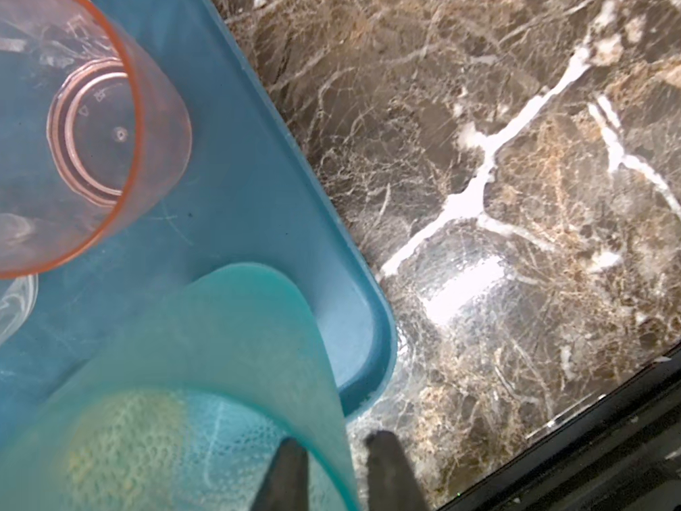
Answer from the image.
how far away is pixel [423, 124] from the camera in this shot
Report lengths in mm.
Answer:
Approximately 192 mm.
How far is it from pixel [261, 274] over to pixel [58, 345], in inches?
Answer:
They're about 3.8 in apart.
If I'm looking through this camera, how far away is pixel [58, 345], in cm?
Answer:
The camera is 20.5 cm from pixel [58, 345].
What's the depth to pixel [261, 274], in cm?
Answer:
19.3 cm.
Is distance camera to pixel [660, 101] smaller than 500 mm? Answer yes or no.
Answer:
Yes
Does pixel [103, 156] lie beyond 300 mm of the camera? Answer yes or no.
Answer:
No
